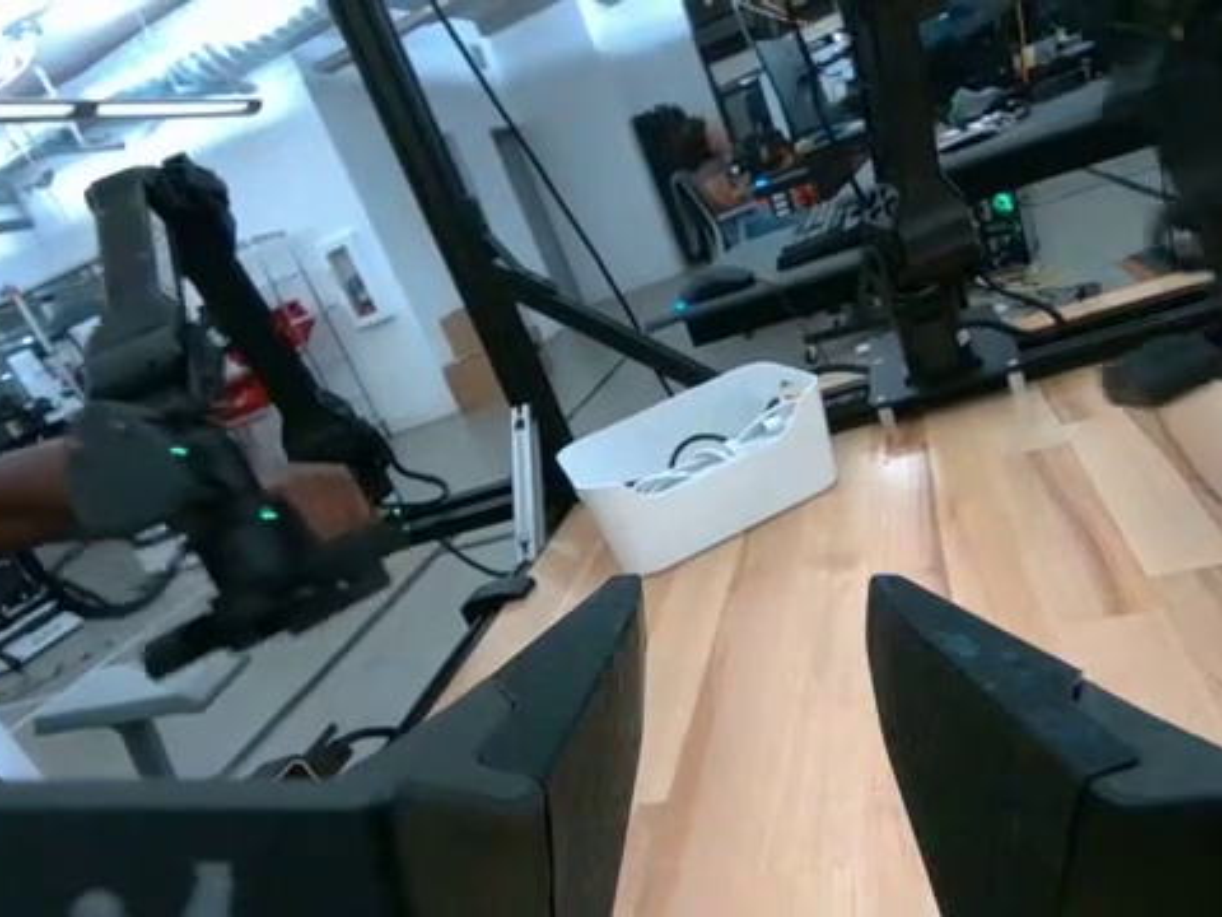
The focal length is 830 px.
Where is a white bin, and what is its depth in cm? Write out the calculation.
Location: (663, 526)
Edge pixels: (597, 516), (824, 410)
Span in the image = √((824 - 597)² + (516 - 410)²) = 251 px
Physical span ≈ 18.1 cm
Distance = focal length · physical span / span in the image = 830 · 18.1 / 251 = 59.9 cm
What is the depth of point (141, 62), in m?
4.117
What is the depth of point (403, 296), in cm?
505.7
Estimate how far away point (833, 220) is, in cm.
121.4
